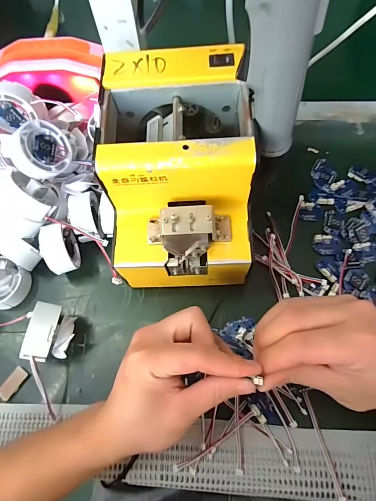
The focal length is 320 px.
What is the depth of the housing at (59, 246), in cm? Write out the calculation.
Endpoints: (59, 223), (59, 275)
Real size ≈ 5.6 cm
Apparent size = 275 - 223 = 52 px
Distance from the camera = focal length · real size / apparent size = 320 · 5.6 / 52 = 34.5 cm
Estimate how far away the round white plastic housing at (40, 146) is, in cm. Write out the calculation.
Endpoints: (8, 150), (72, 150)
Real size ≈ 6.5 cm
Apparent size = 72 - 8 = 64 px
Distance from the camera = focal length · real size / apparent size = 320 · 6.5 / 64 = 32.5 cm
